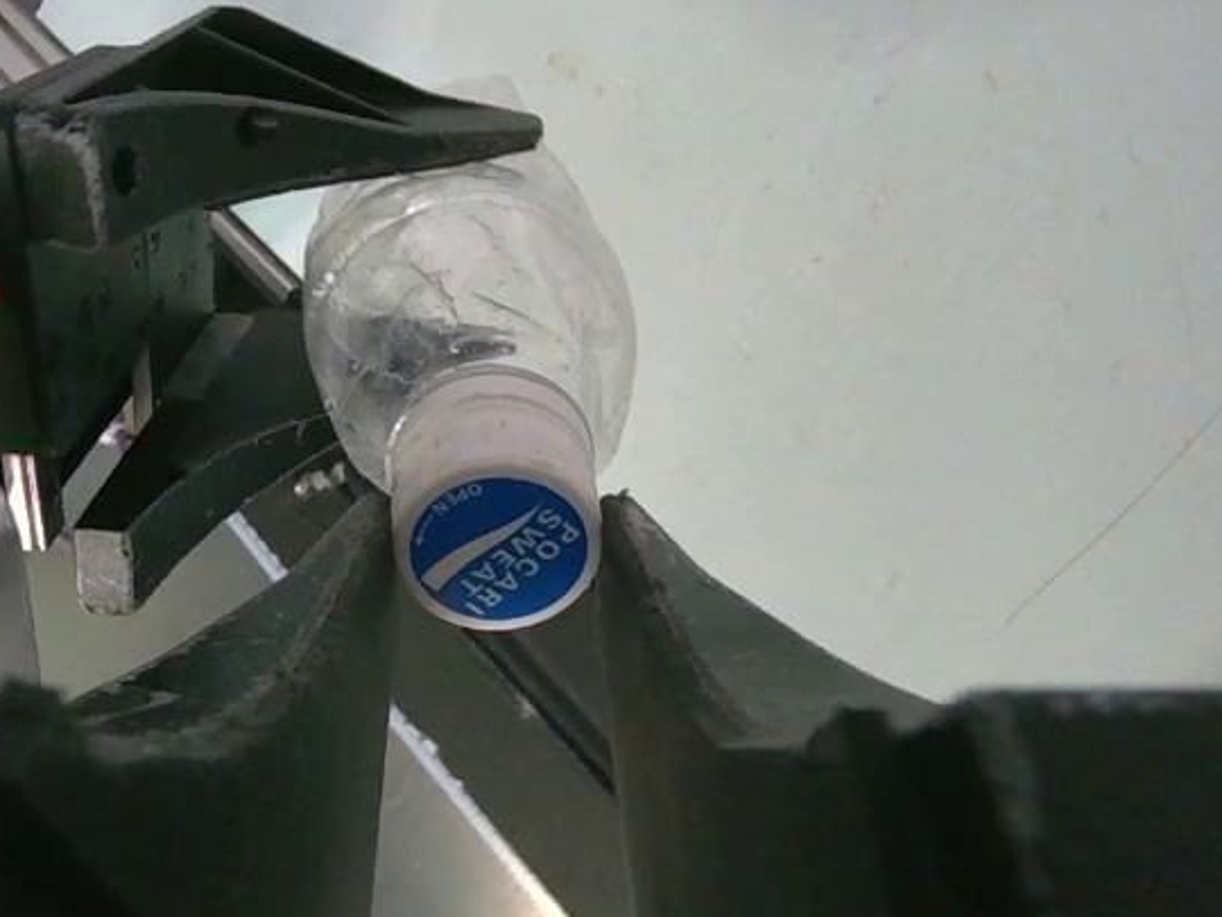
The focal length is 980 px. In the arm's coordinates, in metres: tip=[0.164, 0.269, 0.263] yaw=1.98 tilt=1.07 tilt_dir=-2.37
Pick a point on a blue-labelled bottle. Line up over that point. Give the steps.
Blue-labelled bottle: pixel (469, 306)
Where the gripper would land: (876, 485)
Error right in the picture: about -0.014 m
Error up in the picture: about 0.035 m
Picture right, in the arm's axes = (cos(yaw), sin(yaw)) = (cos(1.98), sin(1.98)) = (-0.398, 0.917)
Picture up, in the arm's axes = (-sin(yaw), cos(yaw)) = (-0.917, -0.398)
Move = error right * picture right + error up * picture up = -0.014 * (-0.398, 0.917) + 0.035 * (-0.917, -0.398) = (-0.027, -0.027) m
Target = tip + move = (0.164, 0.269) + (-0.027, -0.027) = (0.137, 0.242) m
Distance to move = sqrt((-0.027)^2 + (-0.027)^2) = 0.038 m
Lined up already (within 0.02 m)? 0.038 >= 0.02, so no
